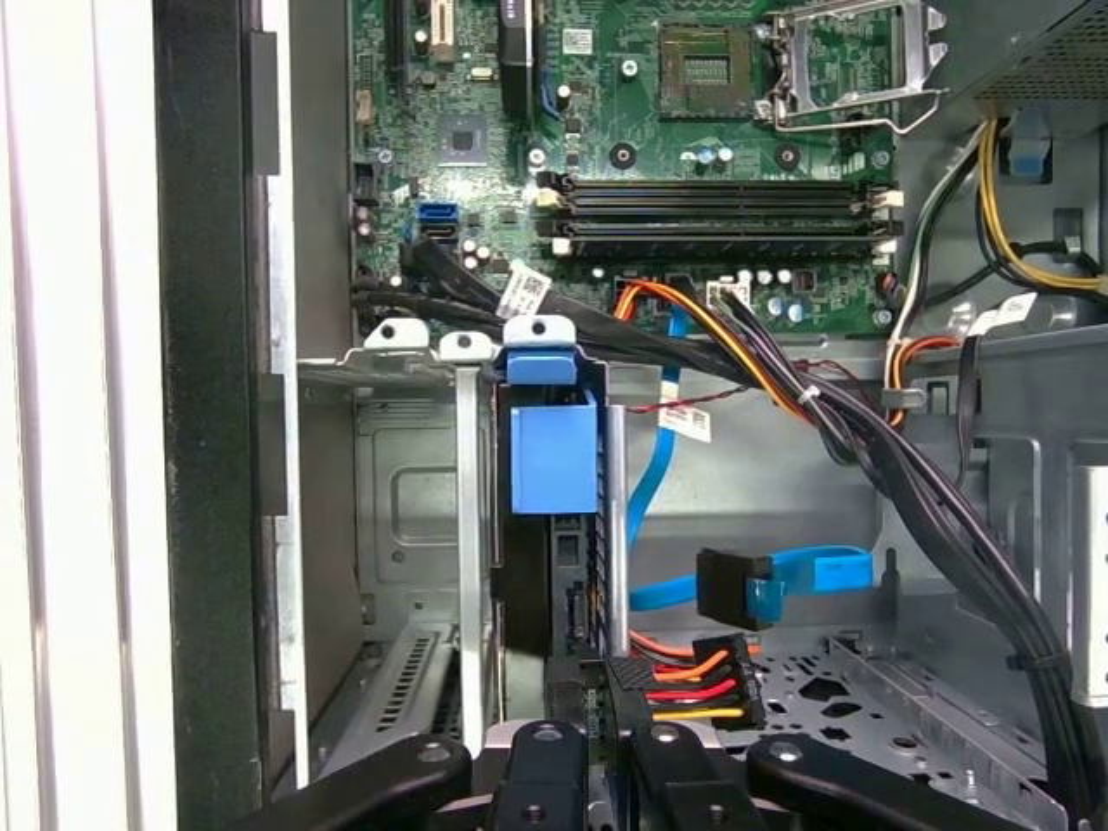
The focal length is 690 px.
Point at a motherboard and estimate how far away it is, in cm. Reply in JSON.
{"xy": [579, 139], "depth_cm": 30.8}
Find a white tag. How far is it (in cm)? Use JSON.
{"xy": [525, 293], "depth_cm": 23.7}
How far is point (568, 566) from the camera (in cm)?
17.4
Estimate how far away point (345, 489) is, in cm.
29.2
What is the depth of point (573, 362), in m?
0.167
